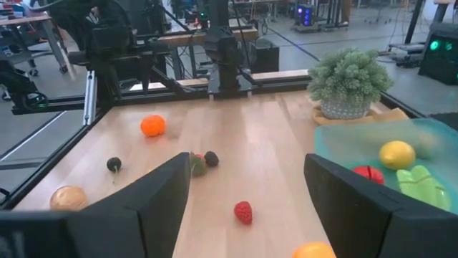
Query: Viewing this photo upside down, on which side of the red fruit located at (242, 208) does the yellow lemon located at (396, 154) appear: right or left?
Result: Left
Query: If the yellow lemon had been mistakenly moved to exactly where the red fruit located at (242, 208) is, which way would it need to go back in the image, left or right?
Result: Right
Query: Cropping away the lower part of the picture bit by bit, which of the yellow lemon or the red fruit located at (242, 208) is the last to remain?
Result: The yellow lemon
